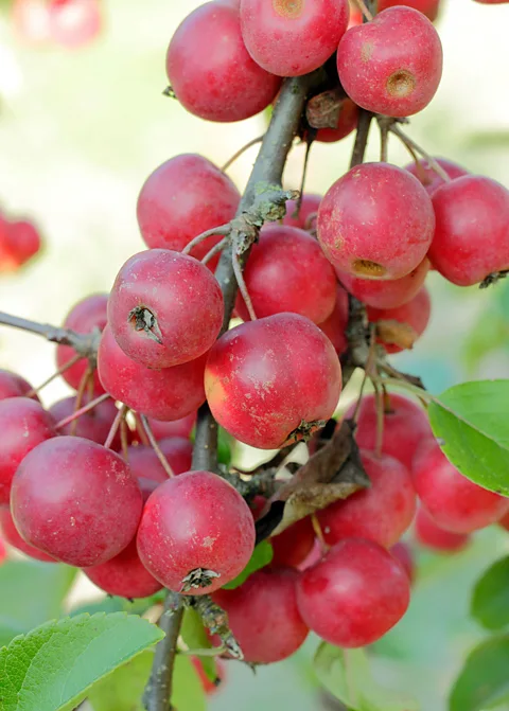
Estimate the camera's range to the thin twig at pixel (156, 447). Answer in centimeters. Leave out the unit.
34.6

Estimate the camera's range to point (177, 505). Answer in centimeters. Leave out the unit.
32.2

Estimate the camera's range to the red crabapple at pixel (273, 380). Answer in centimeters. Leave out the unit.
31.3

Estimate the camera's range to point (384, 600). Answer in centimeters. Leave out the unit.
36.2

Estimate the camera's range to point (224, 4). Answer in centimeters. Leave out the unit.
35.7

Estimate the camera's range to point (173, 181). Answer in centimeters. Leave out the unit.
35.5

